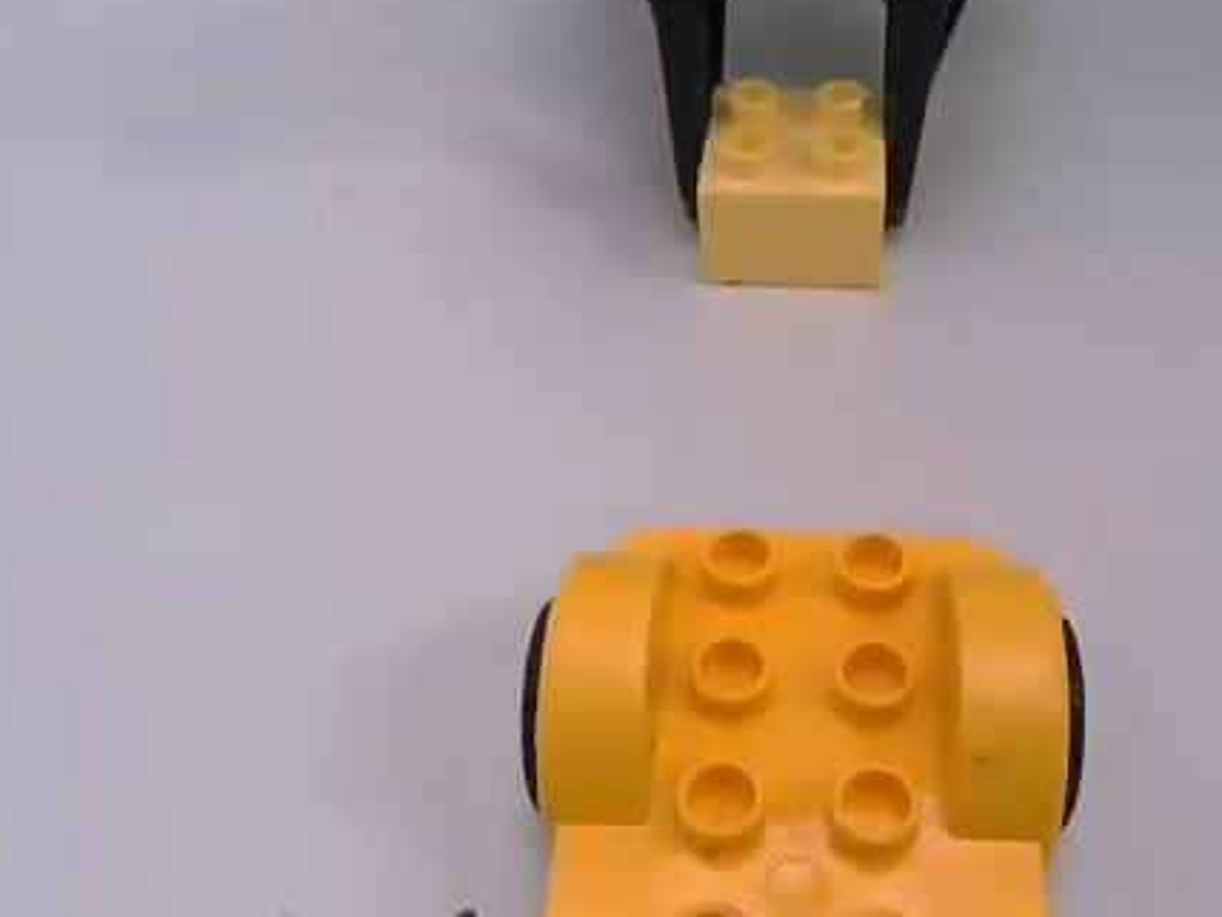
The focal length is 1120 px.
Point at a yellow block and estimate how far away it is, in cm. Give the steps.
Location: (795, 169)
Edge pixels: (700, 184), (883, 184)
Apparent span = 883 - 700 = 183 px
True span ~ 3.1 cm
Depth = focal length * true span / apparent span = 1120 * 3.1 / 183 = 19.0 cm
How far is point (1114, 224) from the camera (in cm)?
21.4
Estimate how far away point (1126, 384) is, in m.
0.188
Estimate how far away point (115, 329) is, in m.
0.196
